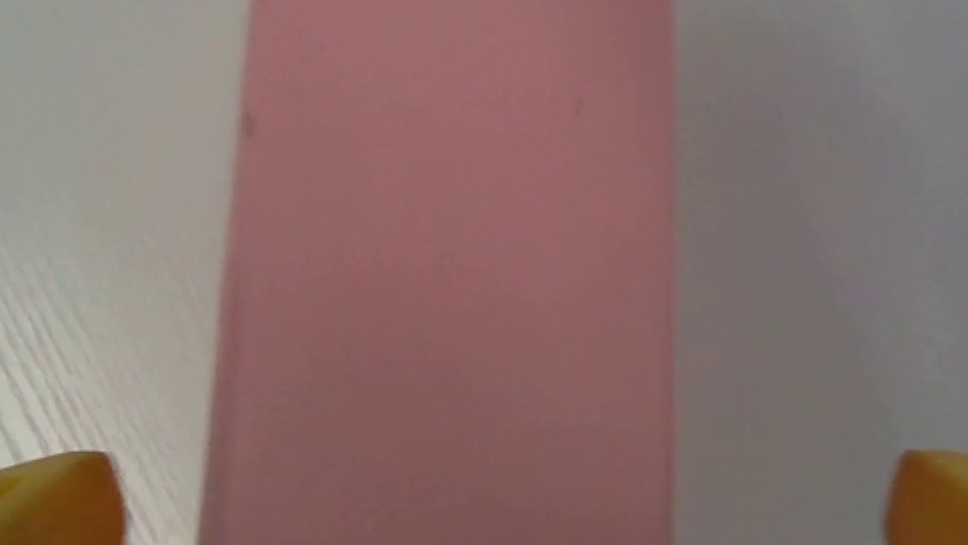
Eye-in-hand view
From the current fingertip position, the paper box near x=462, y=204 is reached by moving 0.2 inches to the left, 1.4 inches up and 0.1 inches forward.
